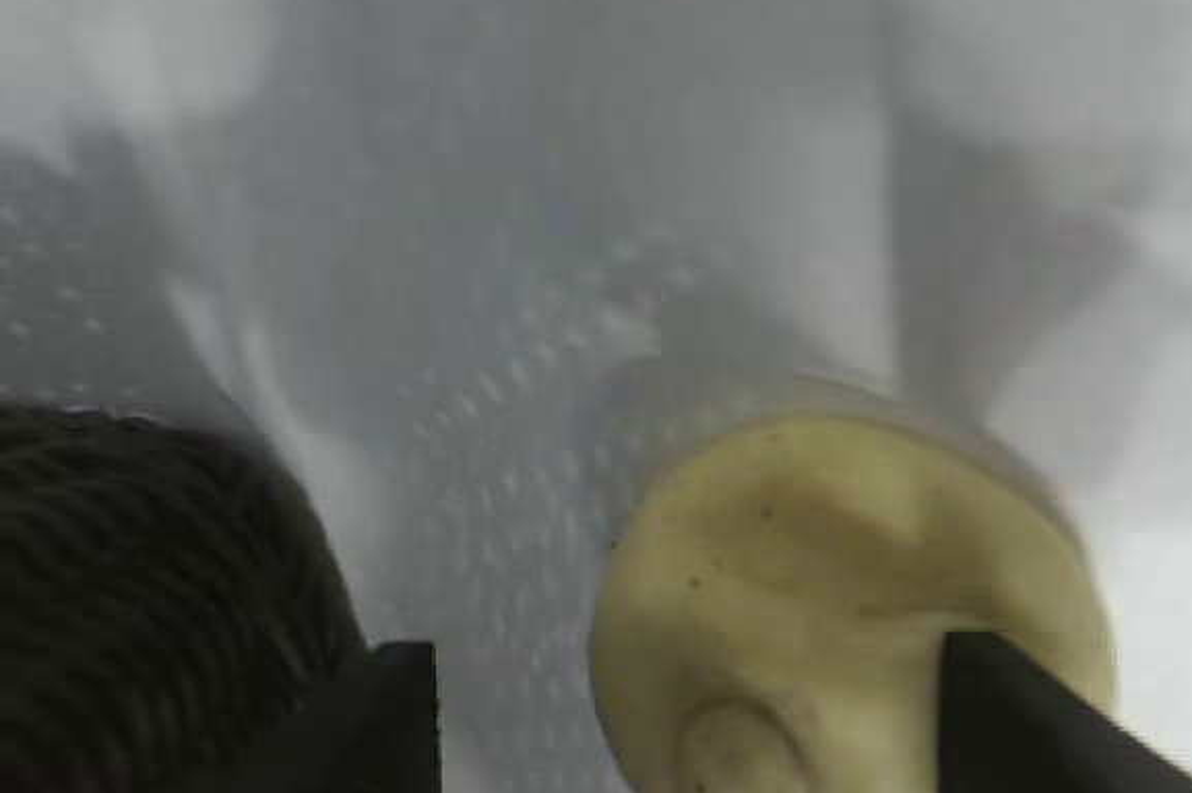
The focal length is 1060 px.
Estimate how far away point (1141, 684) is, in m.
0.144
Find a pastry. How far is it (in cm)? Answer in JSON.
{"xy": [829, 630], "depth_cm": 12.3}
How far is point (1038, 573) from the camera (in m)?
0.131
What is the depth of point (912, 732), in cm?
11.9
